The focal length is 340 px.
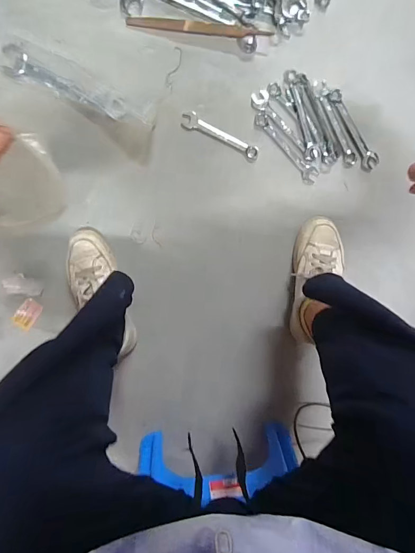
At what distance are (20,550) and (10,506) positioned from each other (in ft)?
0.12

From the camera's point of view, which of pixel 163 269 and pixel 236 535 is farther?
pixel 163 269

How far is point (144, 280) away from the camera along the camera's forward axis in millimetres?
644

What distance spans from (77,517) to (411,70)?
873 mm

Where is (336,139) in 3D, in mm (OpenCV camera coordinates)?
(233, -247, 615)

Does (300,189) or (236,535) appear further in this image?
(300,189)

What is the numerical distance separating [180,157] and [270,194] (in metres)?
0.18

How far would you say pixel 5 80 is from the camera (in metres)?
0.57

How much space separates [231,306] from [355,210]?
0.30 meters

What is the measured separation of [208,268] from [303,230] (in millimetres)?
190

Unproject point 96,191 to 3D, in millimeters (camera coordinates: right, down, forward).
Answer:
(-200, -153, 612)

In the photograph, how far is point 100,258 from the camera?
593 mm

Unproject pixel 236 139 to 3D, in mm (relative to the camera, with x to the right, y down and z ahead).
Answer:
(52, -242, 604)

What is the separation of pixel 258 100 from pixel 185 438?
63.0 cm

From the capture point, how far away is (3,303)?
0.64 metres

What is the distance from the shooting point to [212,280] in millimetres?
663

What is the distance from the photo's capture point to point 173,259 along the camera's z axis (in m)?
0.65

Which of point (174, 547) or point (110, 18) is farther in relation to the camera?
point (110, 18)

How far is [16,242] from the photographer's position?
617mm

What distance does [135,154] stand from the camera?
0.61 m

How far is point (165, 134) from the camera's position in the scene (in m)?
0.60
